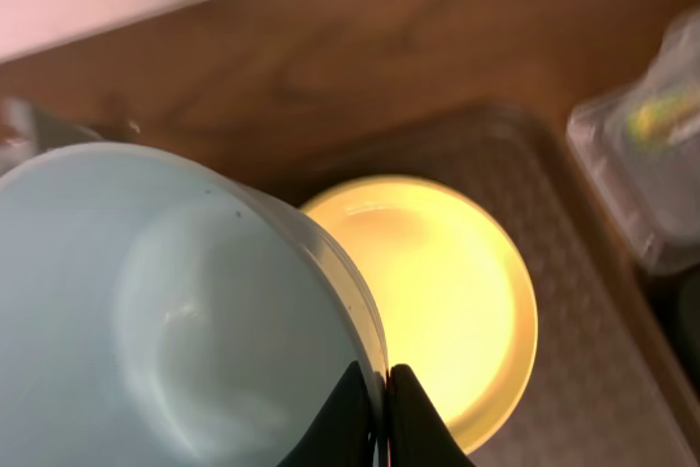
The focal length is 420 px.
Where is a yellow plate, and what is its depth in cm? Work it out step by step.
Pixel: (434, 254)
Opposite edges: (380, 176), (511, 410)
Apparent span = sqrt((511 - 380)^2 + (410 - 176)^2) = 268 px
Real span: about 17.9 cm
Depth = focal length * real span / apparent span = 420 * 17.9 / 268 = 28.1 cm
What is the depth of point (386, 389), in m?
0.083
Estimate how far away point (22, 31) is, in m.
0.318
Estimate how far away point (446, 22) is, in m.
0.357
